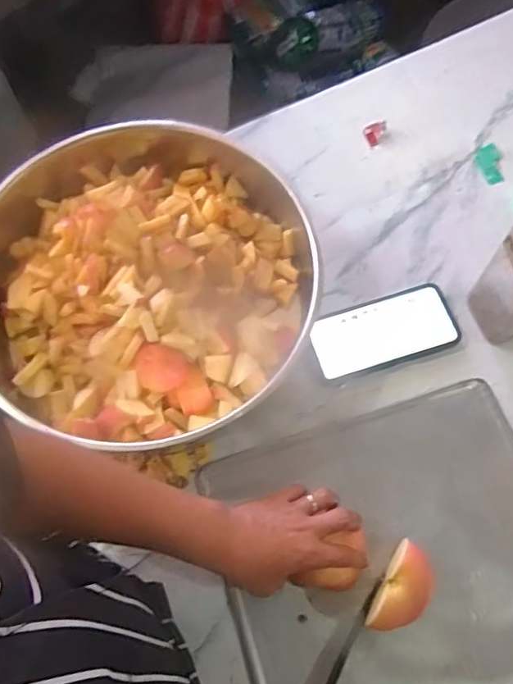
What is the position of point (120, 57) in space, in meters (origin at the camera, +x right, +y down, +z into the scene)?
(-0.410, -0.857, 1.752)

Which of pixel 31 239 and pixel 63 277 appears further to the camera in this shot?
pixel 31 239

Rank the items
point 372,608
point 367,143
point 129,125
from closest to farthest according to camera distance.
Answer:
1. point 372,608
2. point 129,125
3. point 367,143

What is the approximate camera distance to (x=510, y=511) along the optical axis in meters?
0.549

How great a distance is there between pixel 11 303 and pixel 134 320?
157 millimetres

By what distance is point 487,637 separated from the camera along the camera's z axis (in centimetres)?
52.0

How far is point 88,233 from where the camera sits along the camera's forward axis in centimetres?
60.4

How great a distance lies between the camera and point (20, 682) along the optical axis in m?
0.226

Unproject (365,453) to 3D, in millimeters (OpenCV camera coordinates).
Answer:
(115, 118, 590)

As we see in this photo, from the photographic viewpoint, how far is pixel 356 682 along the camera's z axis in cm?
50.8

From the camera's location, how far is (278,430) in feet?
1.998

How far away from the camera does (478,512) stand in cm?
55.1

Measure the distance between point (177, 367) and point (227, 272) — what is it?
12.5cm

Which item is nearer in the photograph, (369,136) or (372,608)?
(372,608)

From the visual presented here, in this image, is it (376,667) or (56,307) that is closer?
(376,667)

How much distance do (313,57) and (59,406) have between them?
58.11 inches

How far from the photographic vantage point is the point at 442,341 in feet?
2.082

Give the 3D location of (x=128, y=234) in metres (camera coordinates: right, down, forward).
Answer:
(-0.133, -0.111, 0.589)

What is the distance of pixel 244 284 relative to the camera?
631 millimetres

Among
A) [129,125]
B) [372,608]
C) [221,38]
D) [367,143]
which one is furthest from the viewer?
[221,38]

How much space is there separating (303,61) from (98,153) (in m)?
1.234

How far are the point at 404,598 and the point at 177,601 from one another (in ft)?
0.720

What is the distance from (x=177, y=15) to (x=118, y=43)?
0.643ft
